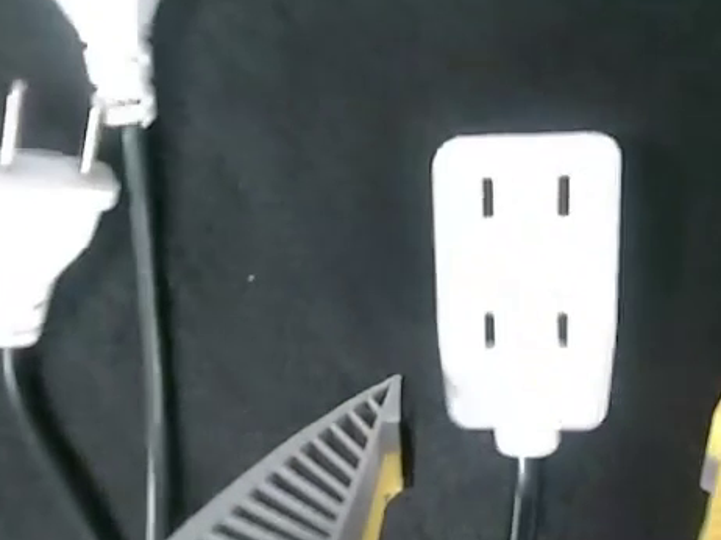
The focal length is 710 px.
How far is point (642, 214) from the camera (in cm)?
13.0
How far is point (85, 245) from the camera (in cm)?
13.8
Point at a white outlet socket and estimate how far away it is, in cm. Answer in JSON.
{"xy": [525, 283], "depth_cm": 11.6}
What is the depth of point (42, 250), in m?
0.134
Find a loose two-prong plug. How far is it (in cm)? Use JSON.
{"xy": [25, 228], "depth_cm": 13.1}
